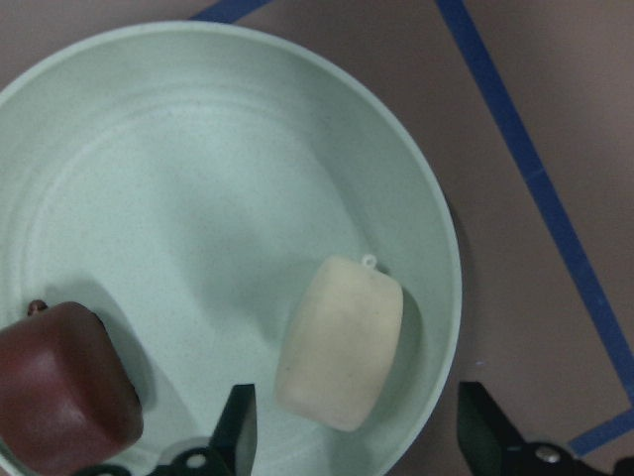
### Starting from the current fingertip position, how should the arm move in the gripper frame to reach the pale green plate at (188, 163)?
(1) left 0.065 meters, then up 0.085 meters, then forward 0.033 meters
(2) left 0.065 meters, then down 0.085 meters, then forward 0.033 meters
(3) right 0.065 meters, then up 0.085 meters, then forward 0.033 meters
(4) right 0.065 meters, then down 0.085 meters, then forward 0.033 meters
(1) left 0.065 meters, then up 0.085 meters, then forward 0.033 meters

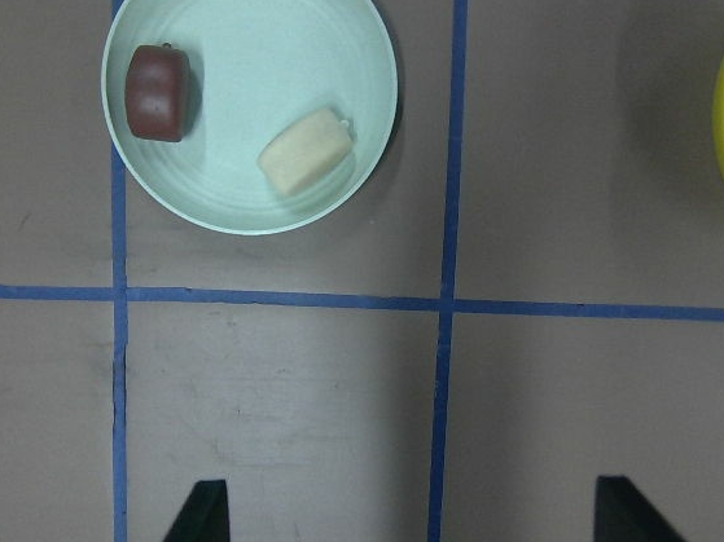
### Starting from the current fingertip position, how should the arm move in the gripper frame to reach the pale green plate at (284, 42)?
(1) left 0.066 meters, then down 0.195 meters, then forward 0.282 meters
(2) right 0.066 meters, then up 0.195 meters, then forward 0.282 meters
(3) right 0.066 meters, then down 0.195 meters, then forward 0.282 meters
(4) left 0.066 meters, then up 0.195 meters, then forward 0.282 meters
(4) left 0.066 meters, then up 0.195 meters, then forward 0.282 meters

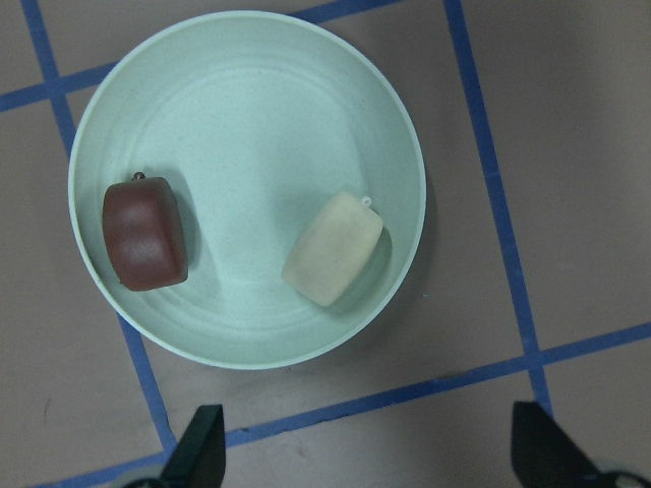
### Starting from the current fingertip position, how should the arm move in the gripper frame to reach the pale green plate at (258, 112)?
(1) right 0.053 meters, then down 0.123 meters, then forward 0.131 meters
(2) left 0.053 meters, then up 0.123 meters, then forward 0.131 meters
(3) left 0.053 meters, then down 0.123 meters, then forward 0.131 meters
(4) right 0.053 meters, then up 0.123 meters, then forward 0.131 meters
(2) left 0.053 meters, then up 0.123 meters, then forward 0.131 meters

